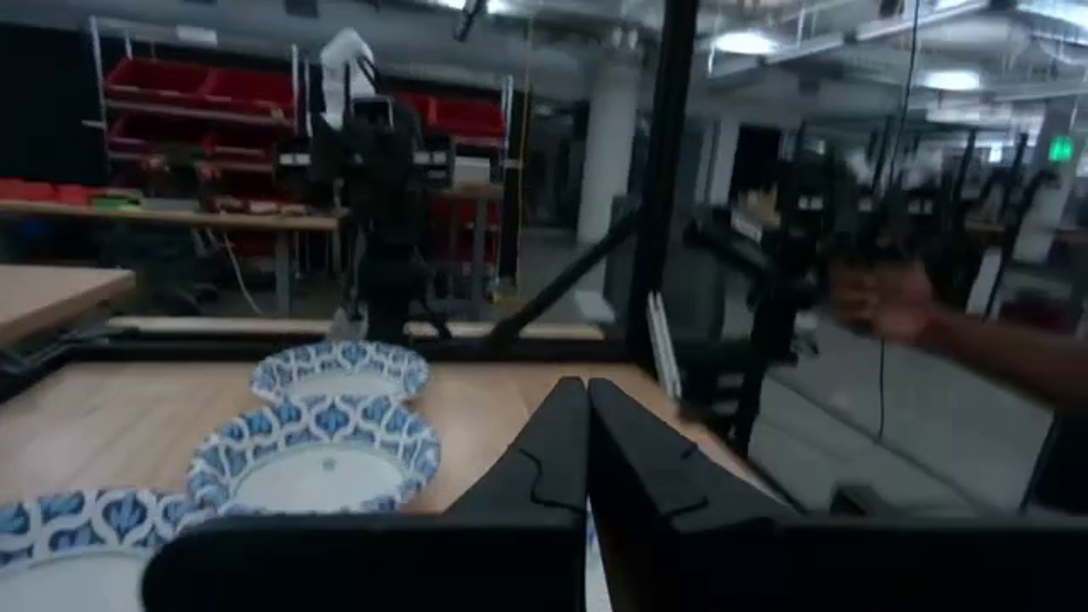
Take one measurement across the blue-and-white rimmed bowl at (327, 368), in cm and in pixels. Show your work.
Physical size ≈ 18.1 cm
Edges: (251, 374), (426, 368)
Apparent size = √((426 − 251)² + (374 − 368)²) = 175 px
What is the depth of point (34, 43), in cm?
321.7
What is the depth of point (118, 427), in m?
0.525
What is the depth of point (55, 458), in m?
0.467
